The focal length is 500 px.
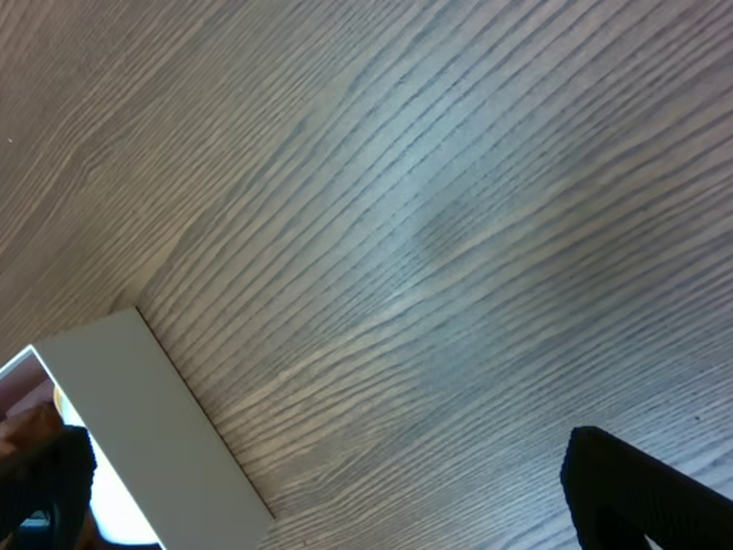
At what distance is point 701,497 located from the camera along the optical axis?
6.8cm

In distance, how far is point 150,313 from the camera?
0.357 m

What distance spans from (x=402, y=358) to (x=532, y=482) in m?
0.107

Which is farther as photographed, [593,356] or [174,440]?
[174,440]

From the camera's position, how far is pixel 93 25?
32.4 centimetres

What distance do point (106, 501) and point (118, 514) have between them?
11mm

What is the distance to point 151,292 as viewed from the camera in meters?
0.352

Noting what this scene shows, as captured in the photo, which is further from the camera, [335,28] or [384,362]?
[384,362]

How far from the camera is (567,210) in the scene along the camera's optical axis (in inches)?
10.94

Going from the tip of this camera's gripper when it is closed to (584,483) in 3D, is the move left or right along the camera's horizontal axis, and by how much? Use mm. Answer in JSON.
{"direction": "right", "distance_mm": 47}

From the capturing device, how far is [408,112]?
0.287 m

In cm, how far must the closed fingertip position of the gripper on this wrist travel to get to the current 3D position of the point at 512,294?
22.0

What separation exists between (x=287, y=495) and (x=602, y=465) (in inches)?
12.43

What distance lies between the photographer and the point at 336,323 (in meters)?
0.322

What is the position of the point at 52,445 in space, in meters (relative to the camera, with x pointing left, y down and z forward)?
(0.052, 0.029, 0.078)

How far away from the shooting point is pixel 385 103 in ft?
0.949

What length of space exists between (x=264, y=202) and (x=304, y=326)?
85 mm

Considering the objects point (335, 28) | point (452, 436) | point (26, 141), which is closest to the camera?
point (335, 28)

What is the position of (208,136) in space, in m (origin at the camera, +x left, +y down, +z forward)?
(0.105, -0.091, 0.319)

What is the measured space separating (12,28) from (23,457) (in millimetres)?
398

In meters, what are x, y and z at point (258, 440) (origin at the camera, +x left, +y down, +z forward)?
(0.078, 0.120, 0.353)

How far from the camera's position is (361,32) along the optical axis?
11.22 inches

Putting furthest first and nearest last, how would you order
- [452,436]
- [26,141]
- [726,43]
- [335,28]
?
[26,141] → [452,436] → [335,28] → [726,43]

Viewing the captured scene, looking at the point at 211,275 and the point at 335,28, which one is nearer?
the point at 335,28

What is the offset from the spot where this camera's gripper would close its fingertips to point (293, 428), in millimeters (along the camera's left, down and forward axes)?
(42, 73, 250)

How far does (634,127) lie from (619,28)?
49 millimetres

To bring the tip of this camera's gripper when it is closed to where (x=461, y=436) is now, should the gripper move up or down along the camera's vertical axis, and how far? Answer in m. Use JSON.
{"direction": "down", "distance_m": 0.066}
